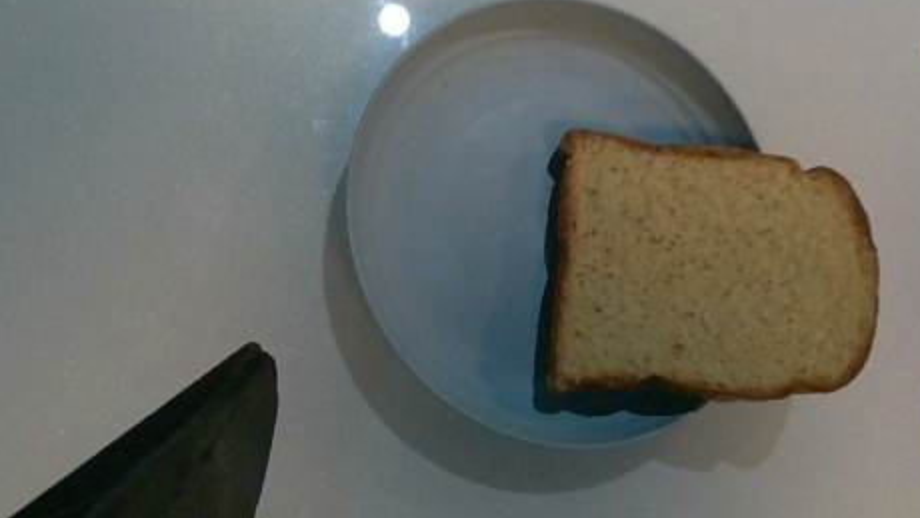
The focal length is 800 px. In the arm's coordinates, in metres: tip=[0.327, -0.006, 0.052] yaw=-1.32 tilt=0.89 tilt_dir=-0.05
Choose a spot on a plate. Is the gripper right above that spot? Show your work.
Plate: pixel (449, 201)
Spot straight below the gripper: (328, 438)
Offset right in the image ~ 0.040 m
Offset up in the image ~ 0.099 m
Image right, in the arm's axes = (cos(yaw), sin(yaw)) = (cos(-1.32), sin(-1.32)) = (0.248, -0.969)
Image up, in the arm's axes = (-sin(yaw), cos(yaw)) = (0.969, 0.248)
Move = offset right * image right + offset up * image up = 0.040 * (0.248, -0.969) + 0.099 * (0.969, 0.248) = (0.106, -0.014) m
Goal = tip + move = (0.327, -0.006) + (0.106, -0.014) = (0.433, -0.020) m
Length of the move = sqrt(0.106**2 + (-0.014)**2) = 0.107 m
Lined up (within 0.02 m)? 0.107 >= 0.02, so no
